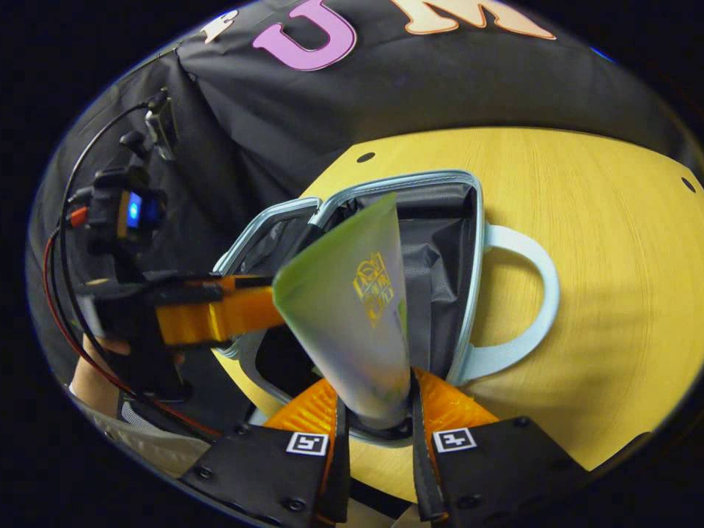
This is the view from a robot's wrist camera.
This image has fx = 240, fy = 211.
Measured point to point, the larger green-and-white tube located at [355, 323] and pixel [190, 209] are 38 inches apart.
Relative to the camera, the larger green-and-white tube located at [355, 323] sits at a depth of 3 inches.
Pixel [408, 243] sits 12 inches from the camera.
